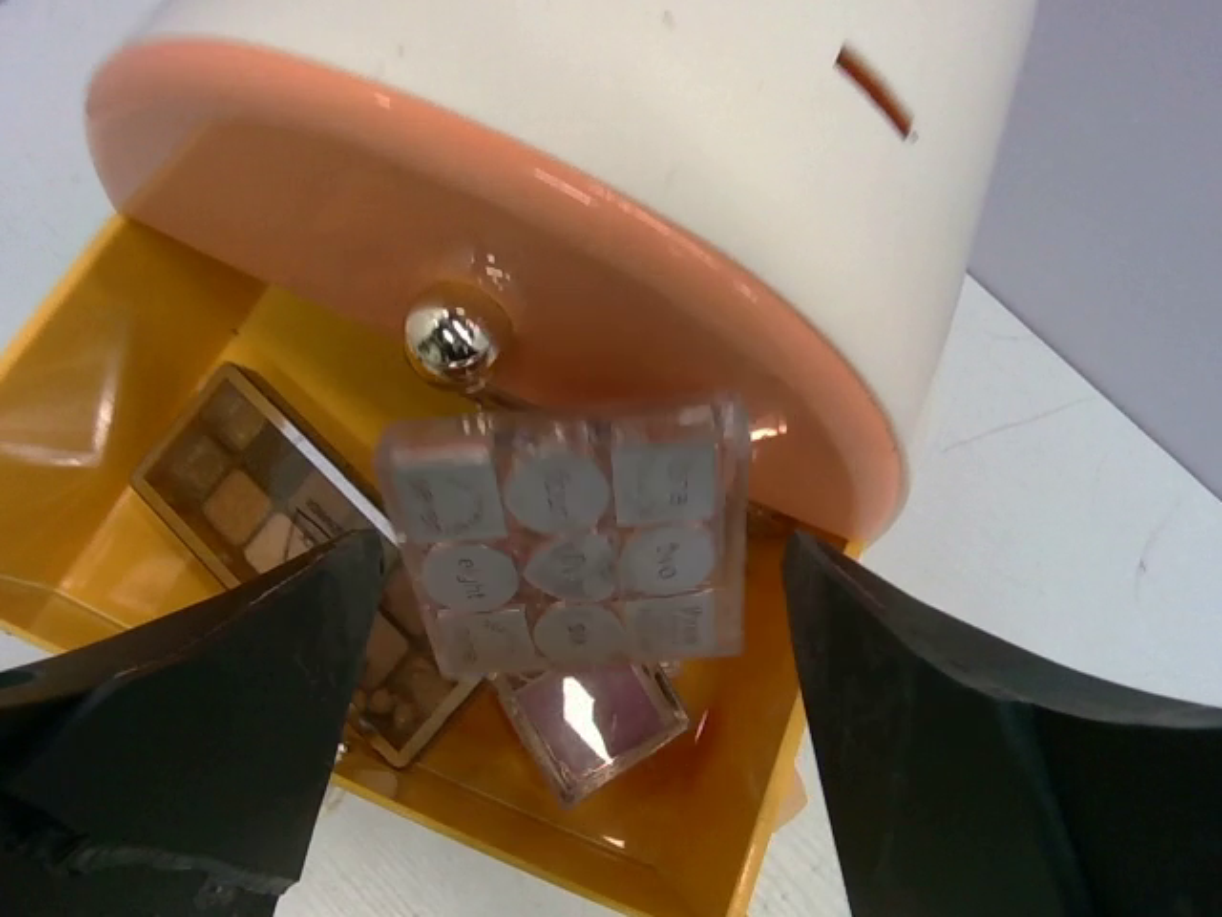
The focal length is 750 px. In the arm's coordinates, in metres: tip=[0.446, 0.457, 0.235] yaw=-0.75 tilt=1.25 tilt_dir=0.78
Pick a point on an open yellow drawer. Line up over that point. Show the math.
Open yellow drawer: pixel (631, 841)
Where the gripper would land: (579, 553)
Gap right in the image ≈ 0.026 m
Gap up in the image ≈ -0.063 m
Image right, in the arm's axes = (cos(yaw), sin(yaw)) = (cos(-0.75), sin(-0.75)) = (0.732, -0.682)
Image up, in the arm's axes = (-sin(yaw), cos(yaw)) = (0.682, 0.732)
Move = gap right · image right + gap up · image up = 0.026 · (0.732, -0.682) + (-0.063) · (0.682, 0.732) = (-0.024, -0.064) m
New position = tip + move = (0.446, 0.457) + (-0.024, -0.064) = (0.422, 0.393) m
Length of the move = √((-0.024)² + (-0.064)²) = 0.068 m
Lined up already (within 0.02 m)? 0.068 ≥ 0.02, so no
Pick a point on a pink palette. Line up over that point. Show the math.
Pink palette: pixel (594, 717)
Where the gripper would land: (579, 553)
Gap right in the image ≈ 0.012 m
Gap up in the image ≈ -0.028 m
Image right, in the arm's axes = (cos(yaw), sin(yaw)) = (cos(-0.75), sin(-0.75)) = (0.732, -0.682)
Image up, in the arm's axes = (-sin(yaw), cos(yaw)) = (0.682, 0.732)
Move = gap right · image right + gap up · image up = 0.012 · (0.732, -0.682) + (-0.028) · (0.682, 0.732) = (-0.010, -0.029) m
New position = tip + move = (0.446, 0.457) + (-0.010, -0.029) = (0.436, 0.428) m
Length of the move = √((-0.010)² + (-0.029)²) = 0.031 m
Lined up already (within 0.02 m)? 0.031 ≥ 0.02, so no
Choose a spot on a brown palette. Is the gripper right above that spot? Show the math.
Brown palette: pixel (251, 497)
Where the gripper would land: (579, 553)
Gap right in the image ≈ -0.095 m
Gap up in the image ≈ 0.034 m
Image right, in the arm's axes = (cos(yaw), sin(yaw)) = (cos(-0.75), sin(-0.75)) = (0.732, -0.682)
Image up, in the arm's axes = (-sin(yaw), cos(yaw)) = (0.682, 0.732)
Move = gap right · image right + gap up · image up = -0.095 · (0.732, -0.682) + 0.034 · (0.682, 0.732) = (-0.046, 0.090) m
New position = tip + move = (0.446, 0.457) + (-0.046, 0.090) = (0.400, 0.547) m
Length of the move = √((-0.046)² + 0.090²) = 0.101 m
Lined up (within 0.02 m)? 0.101 ≥ 0.02, so no
